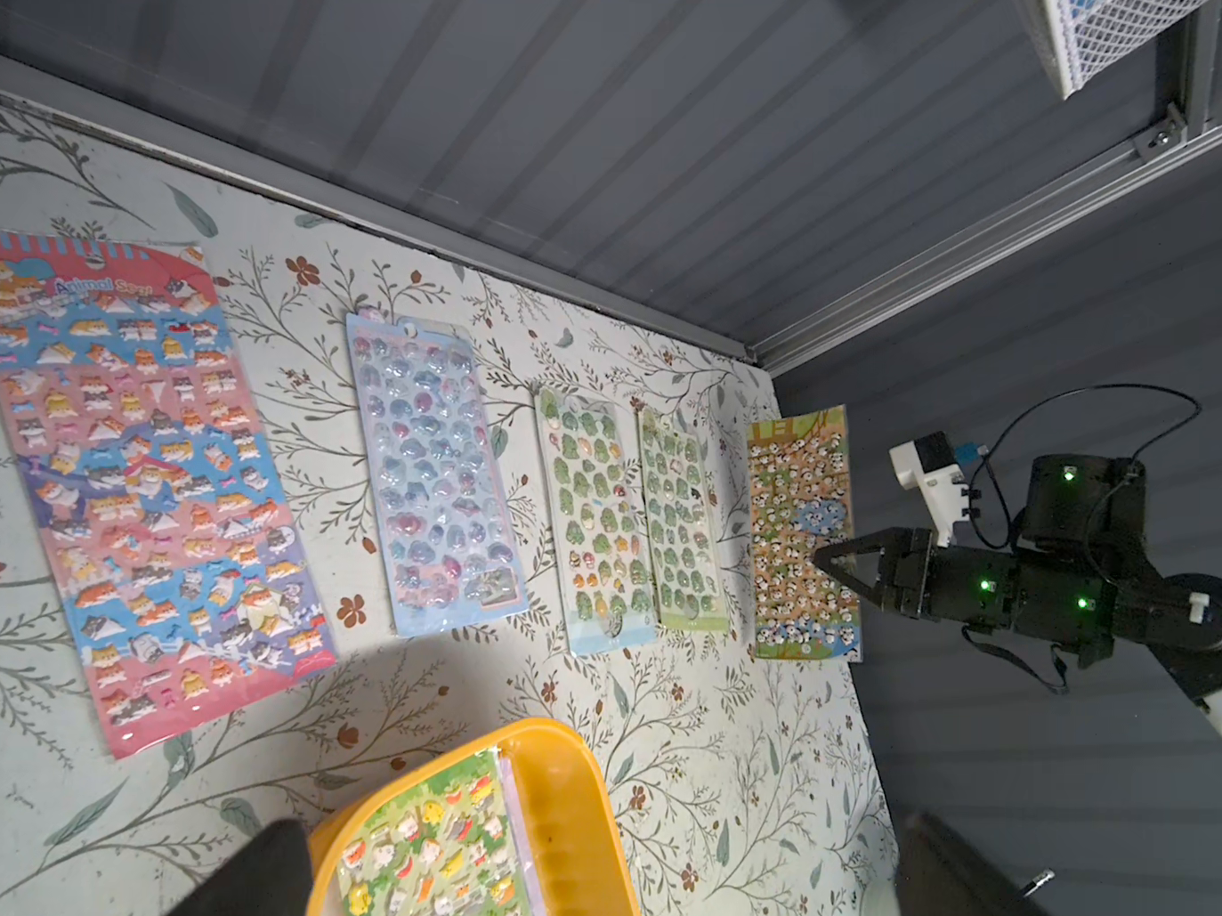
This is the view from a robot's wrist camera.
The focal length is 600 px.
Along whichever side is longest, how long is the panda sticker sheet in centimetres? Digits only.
21.5
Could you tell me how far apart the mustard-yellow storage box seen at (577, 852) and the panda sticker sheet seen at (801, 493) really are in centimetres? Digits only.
36.3
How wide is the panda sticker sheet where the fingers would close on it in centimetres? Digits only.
9.0
